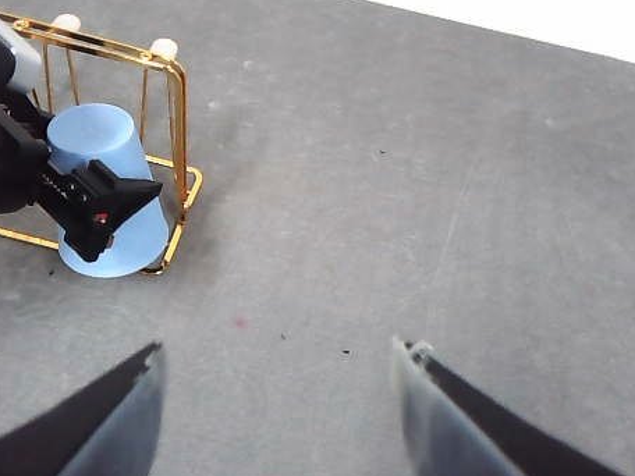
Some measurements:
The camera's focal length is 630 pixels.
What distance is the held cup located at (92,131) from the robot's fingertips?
10.8 inches
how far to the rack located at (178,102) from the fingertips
13.5 inches
